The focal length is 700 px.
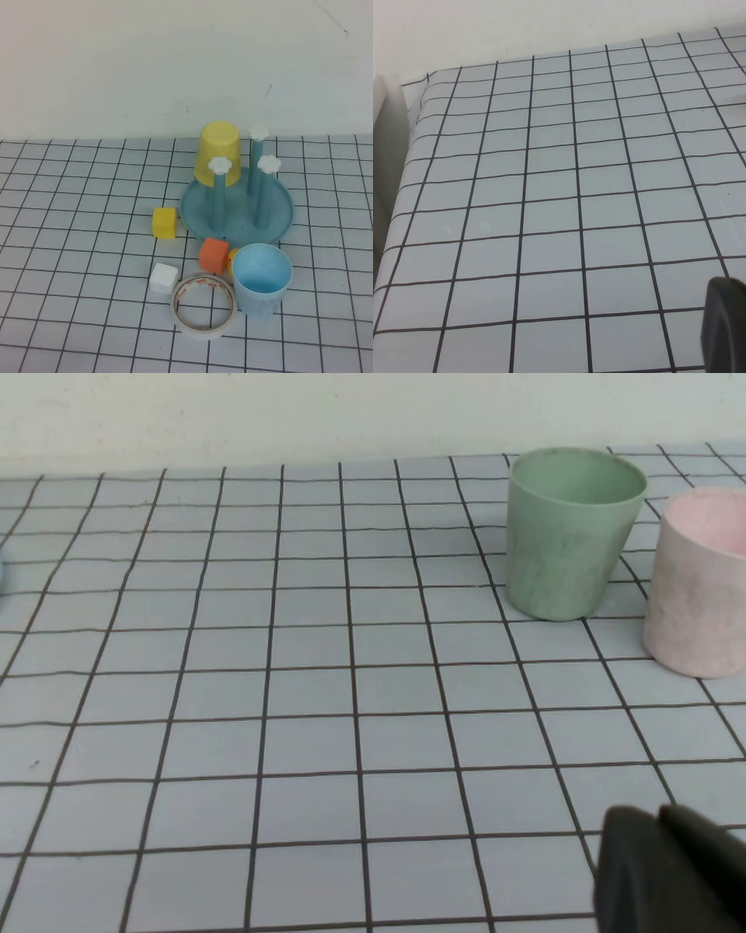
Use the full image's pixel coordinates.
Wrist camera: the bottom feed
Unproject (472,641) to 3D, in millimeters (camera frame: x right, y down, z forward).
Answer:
(60, -12, 387)

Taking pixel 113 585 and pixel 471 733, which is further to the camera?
pixel 113 585

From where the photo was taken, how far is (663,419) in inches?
22.21

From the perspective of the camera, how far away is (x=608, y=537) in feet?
1.198

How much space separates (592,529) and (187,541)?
0.248 meters

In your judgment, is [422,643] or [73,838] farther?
[422,643]

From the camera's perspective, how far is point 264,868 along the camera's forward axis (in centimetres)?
27.6

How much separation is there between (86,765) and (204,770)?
0.168 ft

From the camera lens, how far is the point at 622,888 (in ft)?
0.328

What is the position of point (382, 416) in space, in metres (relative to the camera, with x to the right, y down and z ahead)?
(0.013, -0.183, 0.525)

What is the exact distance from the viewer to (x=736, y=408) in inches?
22.34

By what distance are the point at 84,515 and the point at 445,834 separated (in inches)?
12.99

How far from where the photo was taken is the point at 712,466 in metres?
0.558

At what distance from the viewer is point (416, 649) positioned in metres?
0.380

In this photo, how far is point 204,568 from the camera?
1.412 ft

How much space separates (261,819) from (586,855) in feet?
0.437

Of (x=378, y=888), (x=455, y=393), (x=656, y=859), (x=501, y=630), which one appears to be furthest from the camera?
(x=455, y=393)
